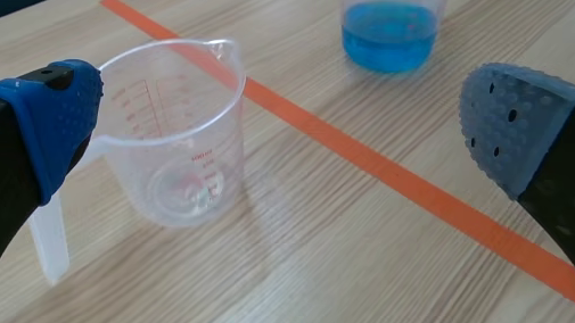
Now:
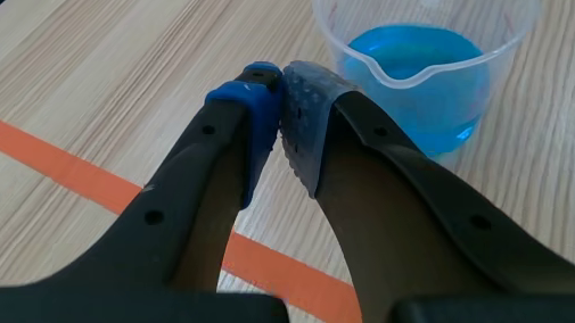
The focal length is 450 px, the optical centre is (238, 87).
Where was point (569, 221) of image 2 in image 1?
[453, 116]
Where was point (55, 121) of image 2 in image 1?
[169, 17]
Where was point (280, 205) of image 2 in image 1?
[286, 76]
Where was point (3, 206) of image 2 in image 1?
[126, 45]
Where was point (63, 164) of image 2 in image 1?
[167, 35]
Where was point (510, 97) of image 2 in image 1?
[456, 61]
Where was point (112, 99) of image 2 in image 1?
[207, 15]
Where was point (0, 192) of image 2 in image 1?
[126, 40]
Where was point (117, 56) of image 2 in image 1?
out of view
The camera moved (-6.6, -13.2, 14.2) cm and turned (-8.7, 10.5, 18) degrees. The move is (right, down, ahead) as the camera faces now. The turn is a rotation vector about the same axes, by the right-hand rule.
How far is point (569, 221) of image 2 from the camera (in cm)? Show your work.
Match in image 1: (453, 116)
Lens distortion: small
Corrected for the turn = (453, 116) rotated by (8.7, -10.5, -18) degrees = (350, -3)
Disparity in y = -3 - 221 = -224 px
Pixels from centre = -3 - 87 = -90 px
Depth = (focal length * move down - pixels from centre * move ahead) / disparity = (450 * (-13.2) - (-90) * 14.2) / (-224) = (-5940 - (-1278)) / (-224) = -4662 / (-224) = 20.8 cm
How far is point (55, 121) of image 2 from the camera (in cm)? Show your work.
Match in image 1: (169, 17)
Lens distortion: small
Corrected for the turn = (169, 17) rotated by (8.7, -10.5, -18) degrees = (47, -19)
Disparity in y = -19 - 121 = -140 px
Pixels from centre = -19 - 87 = -106 px
Depth = (focal length * move down - pixels from centre * move ahead) / disparity = (450 * (-13.2) - (-106) * 14.2) / (-140) = (-5940 - (-1505.2)) / (-140) = -4434.8 / (-140) = 31.7 cm
